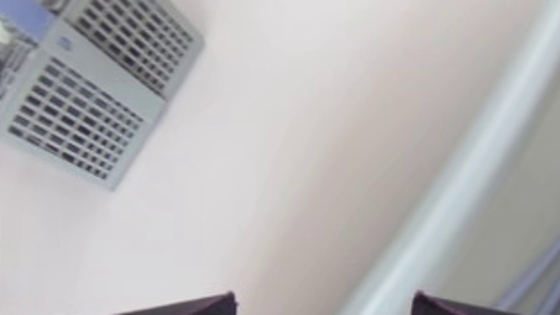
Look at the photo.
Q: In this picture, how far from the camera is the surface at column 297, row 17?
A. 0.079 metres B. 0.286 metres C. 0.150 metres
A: B
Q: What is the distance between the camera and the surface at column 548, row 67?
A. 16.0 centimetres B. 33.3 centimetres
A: A
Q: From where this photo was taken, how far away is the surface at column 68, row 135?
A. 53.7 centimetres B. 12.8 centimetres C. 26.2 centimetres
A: C
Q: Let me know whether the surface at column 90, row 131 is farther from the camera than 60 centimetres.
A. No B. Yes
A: A
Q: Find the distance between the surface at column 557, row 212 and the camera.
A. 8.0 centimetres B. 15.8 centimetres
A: B
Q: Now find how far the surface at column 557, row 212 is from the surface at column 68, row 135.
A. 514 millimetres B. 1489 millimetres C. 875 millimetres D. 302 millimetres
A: D
